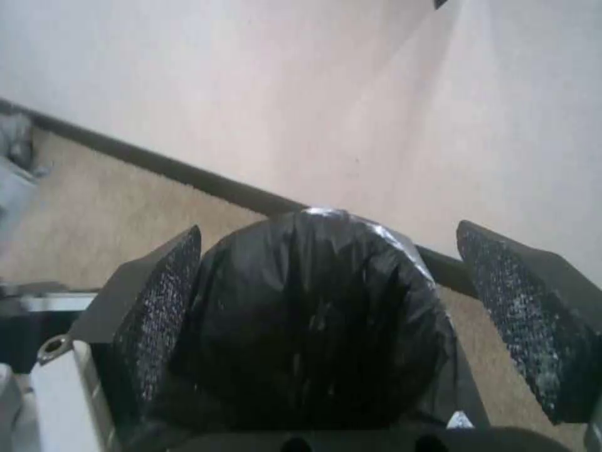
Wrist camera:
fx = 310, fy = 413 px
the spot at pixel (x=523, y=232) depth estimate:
484 millimetres.
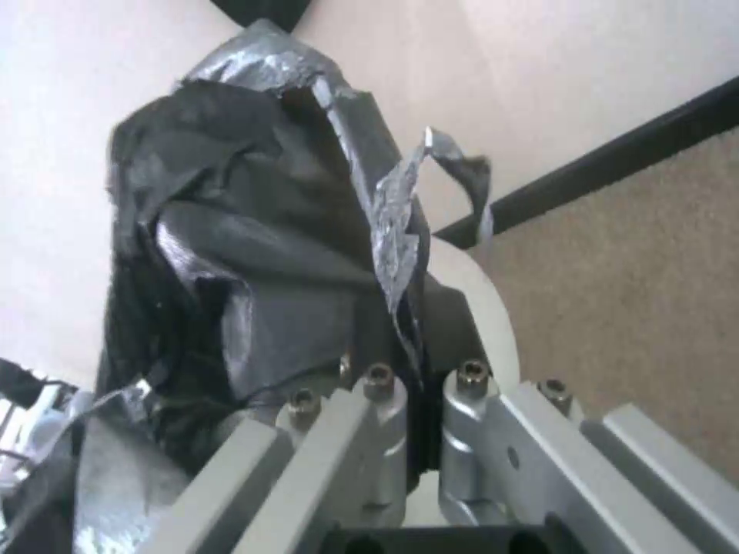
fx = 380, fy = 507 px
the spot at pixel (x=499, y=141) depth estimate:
532 millimetres.
